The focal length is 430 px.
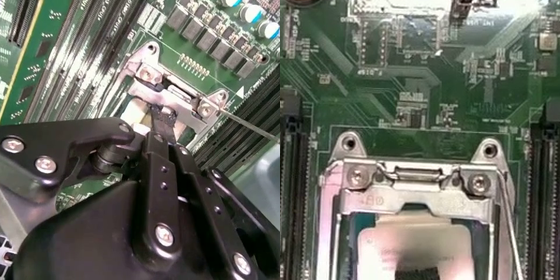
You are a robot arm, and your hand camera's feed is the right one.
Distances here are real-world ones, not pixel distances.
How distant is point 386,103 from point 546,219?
0.251ft

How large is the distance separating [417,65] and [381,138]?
3.3cm

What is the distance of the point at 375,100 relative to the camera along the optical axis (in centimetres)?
16.9

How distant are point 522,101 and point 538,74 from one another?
0.041 ft

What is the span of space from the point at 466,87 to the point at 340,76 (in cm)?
5.0

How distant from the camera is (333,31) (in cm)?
16.9

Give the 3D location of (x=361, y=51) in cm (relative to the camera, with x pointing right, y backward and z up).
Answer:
(-2.4, -16.9, 3.6)

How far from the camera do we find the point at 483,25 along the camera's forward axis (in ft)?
0.560

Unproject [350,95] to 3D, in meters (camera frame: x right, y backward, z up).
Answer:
(-0.028, -0.169, 0.018)

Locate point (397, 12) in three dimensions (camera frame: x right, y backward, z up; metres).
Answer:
(-0.009, -0.170, 0.052)

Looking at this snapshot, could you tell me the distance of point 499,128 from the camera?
0.561ft

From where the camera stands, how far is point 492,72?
6.73 inches

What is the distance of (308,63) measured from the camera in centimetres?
16.9

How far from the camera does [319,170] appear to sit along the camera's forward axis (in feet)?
0.551

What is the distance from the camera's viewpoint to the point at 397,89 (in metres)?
0.170

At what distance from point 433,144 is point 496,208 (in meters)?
0.034

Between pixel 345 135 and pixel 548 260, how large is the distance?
9.2 cm

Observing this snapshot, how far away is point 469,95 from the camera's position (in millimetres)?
171
